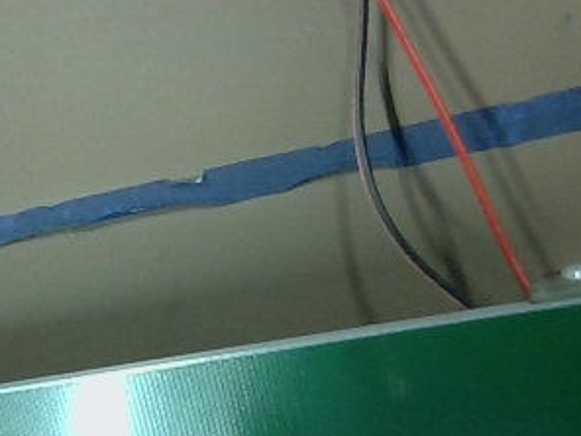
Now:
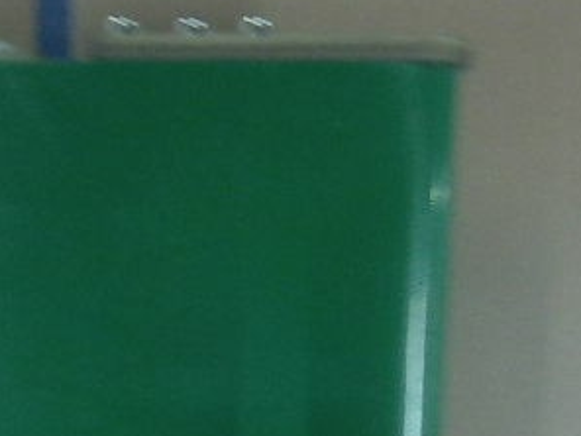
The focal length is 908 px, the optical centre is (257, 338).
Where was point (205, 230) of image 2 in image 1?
out of view
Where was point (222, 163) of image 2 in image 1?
out of view
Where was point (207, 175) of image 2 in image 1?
out of view
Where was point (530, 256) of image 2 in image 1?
out of view
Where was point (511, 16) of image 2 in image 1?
out of view
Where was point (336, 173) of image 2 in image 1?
out of view
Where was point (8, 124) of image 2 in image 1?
out of view
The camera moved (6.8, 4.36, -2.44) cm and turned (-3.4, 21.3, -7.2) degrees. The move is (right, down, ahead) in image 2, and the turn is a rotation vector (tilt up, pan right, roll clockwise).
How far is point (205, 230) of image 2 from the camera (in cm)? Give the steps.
Match in image 1: out of view, so can't triangulate
Depth by eye: about 19.7 cm
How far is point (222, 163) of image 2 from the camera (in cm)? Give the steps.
Match in image 1: out of view, so can't triangulate
Depth by eye: about 19.4 cm
